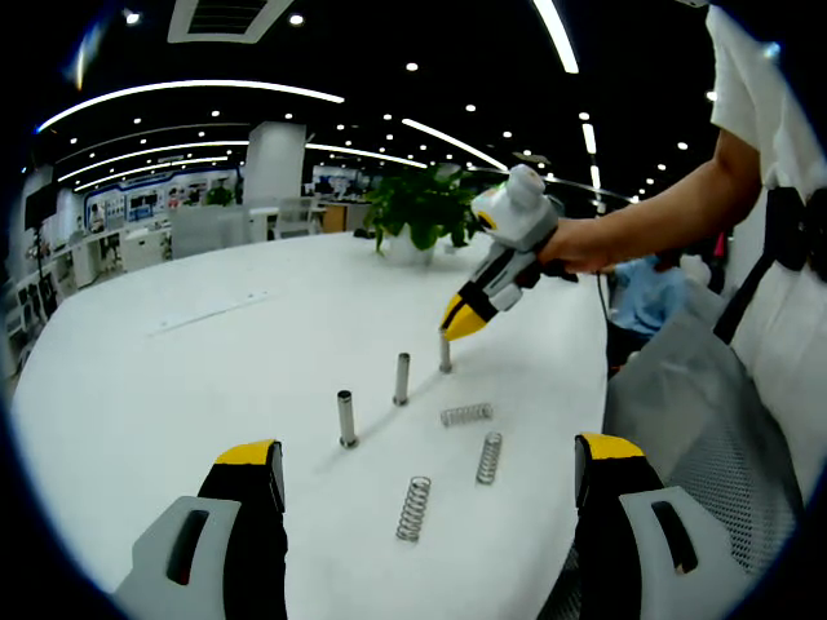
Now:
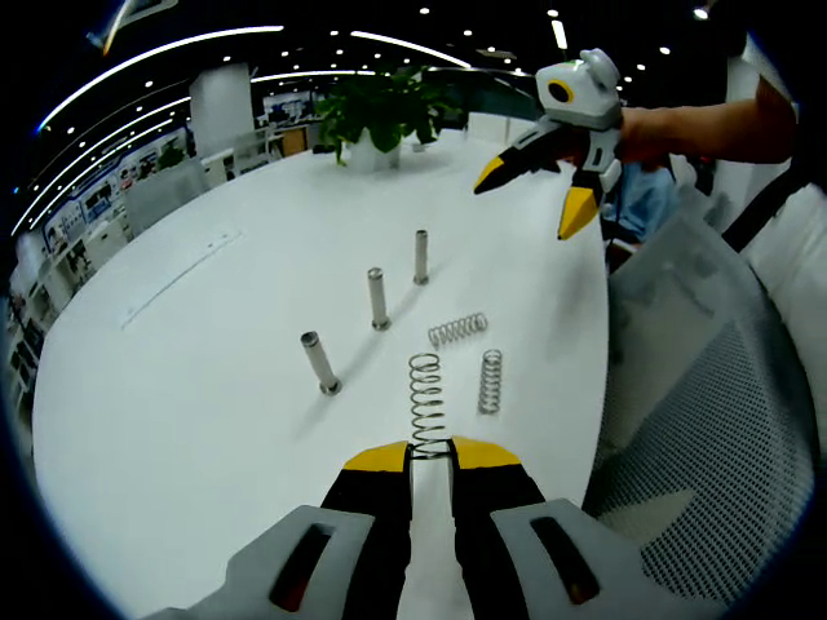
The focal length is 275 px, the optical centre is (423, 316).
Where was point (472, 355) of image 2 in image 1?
[476, 436]
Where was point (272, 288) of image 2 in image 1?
[306, 350]
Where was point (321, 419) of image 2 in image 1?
[337, 467]
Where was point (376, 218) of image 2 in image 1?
[406, 310]
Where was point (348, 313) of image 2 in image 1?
[373, 386]
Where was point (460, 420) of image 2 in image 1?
[459, 485]
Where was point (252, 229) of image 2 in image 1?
[292, 293]
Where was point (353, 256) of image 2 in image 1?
[382, 339]
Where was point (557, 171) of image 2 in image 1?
[574, 280]
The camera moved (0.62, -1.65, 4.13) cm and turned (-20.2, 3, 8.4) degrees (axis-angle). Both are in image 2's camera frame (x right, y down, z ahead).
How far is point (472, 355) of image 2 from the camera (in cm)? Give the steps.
In image 1: (476, 436)
Lens distortion: too large to triangulate
Estimated depth ≈ 23.0 cm
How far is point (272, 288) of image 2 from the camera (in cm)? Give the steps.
In image 1: (306, 350)
Lens distortion: too large to triangulate
Estimated depth ≈ 28.9 cm
